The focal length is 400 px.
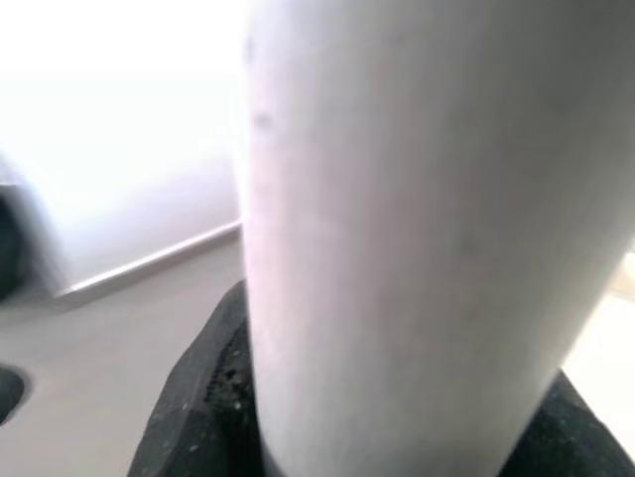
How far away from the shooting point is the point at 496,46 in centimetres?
3.8

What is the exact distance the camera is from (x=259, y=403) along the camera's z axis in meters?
0.063

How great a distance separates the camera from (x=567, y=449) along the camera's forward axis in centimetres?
6.1

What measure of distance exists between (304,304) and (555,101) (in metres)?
0.038

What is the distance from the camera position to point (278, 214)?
0.051 metres

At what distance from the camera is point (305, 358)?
0.060 metres

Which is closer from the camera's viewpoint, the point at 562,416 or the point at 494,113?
the point at 494,113

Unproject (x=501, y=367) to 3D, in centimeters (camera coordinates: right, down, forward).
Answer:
(2.7, 2.0, 5.9)

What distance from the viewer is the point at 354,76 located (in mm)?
41

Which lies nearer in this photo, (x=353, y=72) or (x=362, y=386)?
(x=353, y=72)

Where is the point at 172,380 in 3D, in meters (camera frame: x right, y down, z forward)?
(-0.023, 0.023, 0.064)

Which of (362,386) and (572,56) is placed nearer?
(572,56)

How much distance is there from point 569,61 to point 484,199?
0.015m

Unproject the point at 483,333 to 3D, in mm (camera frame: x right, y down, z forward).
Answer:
(23, 14, 55)

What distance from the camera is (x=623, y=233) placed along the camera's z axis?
50 millimetres

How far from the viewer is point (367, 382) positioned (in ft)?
0.198

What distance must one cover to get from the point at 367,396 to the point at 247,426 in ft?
0.064

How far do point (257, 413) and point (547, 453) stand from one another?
0.046 metres

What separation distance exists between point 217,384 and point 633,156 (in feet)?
0.203

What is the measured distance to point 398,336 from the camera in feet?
0.183

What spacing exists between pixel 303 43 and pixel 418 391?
0.165 feet
